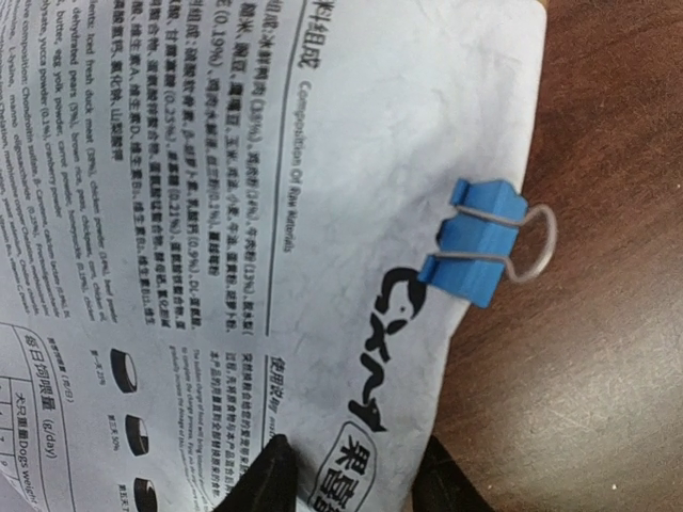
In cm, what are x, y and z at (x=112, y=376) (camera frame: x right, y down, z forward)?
(-7.8, 3.5, 9.6)

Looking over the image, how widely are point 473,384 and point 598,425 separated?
0.07 meters

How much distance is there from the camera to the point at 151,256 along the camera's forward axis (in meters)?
0.08

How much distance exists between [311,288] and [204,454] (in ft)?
0.24

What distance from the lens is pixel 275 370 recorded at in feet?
0.33

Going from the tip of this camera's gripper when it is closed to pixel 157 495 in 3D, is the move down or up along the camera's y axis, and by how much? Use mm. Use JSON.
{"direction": "down", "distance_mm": 34}

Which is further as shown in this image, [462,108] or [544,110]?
[544,110]

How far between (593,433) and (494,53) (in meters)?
0.17

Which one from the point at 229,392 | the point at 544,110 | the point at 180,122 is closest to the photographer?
the point at 180,122

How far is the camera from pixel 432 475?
69mm

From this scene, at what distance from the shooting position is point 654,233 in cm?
11.3

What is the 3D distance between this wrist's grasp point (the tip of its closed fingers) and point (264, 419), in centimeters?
3.0

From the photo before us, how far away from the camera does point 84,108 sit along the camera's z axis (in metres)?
0.06

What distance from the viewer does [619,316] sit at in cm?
12.4

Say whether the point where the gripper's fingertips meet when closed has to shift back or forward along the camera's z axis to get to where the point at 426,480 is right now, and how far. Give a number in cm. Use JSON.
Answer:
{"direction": "back", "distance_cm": 2.1}

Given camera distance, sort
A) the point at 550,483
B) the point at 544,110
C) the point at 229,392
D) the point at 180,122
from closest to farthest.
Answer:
1. the point at 180,122
2. the point at 229,392
3. the point at 544,110
4. the point at 550,483

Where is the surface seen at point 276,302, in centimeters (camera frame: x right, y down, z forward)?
(-2.0, 0.9, 9.5)

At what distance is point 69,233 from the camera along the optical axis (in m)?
0.07

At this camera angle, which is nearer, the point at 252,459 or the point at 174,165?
the point at 174,165

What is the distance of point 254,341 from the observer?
9.8 cm

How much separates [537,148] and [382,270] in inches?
3.65

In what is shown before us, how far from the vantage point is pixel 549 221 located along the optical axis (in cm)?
13.0

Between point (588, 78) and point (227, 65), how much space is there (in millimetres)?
139

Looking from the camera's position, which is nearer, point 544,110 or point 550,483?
point 544,110

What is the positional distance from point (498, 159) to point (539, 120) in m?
0.08

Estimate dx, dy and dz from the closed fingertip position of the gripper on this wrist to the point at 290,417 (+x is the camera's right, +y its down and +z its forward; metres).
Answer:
(-0.018, -0.010, 0.004)

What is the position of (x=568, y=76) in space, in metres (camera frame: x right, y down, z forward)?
(0.090, -0.079, 0.116)
